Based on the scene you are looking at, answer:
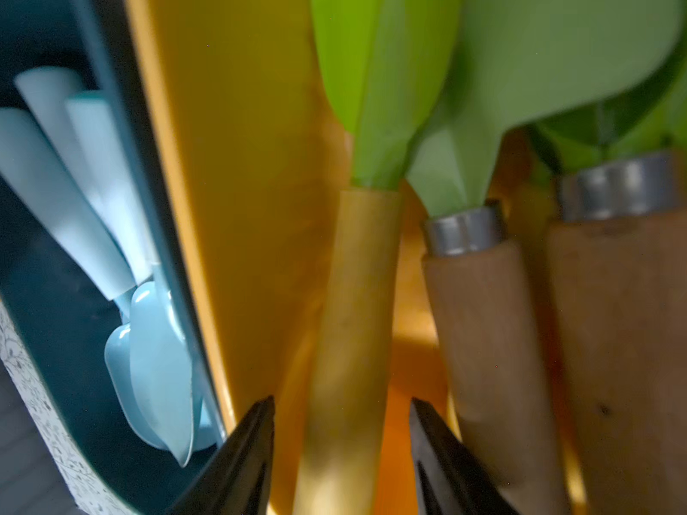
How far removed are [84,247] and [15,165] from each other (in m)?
0.044

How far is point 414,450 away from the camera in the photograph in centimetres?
8.5

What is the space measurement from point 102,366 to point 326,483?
18.7 cm

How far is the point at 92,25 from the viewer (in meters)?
0.062

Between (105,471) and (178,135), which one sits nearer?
(178,135)

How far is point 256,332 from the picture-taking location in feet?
0.283

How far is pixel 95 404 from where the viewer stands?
0.185 meters

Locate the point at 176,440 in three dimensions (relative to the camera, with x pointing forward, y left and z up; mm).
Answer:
(173, 99, -101)

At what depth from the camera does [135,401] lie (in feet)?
0.594

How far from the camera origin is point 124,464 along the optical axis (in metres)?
0.185

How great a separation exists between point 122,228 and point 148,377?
0.080 metres

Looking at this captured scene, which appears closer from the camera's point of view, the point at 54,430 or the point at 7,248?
the point at 7,248

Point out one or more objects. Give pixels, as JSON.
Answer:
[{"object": "yellow-handled green shovel", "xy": [356, 289]}, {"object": "yellow box", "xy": [221, 178]}]

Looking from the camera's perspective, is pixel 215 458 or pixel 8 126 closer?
pixel 215 458

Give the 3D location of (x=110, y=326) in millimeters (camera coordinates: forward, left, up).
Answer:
(191, 153, -42)

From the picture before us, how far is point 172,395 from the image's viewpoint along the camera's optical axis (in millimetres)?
161

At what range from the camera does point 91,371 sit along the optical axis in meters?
0.184

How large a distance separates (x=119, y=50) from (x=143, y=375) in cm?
16.1
